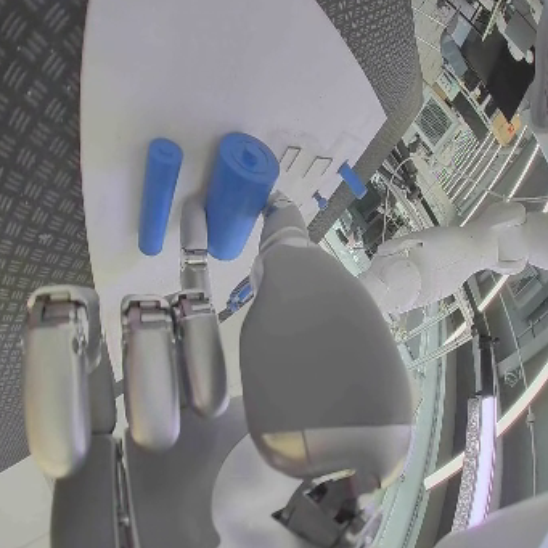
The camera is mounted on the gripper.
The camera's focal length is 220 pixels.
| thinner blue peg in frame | yes |
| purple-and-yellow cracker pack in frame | no |
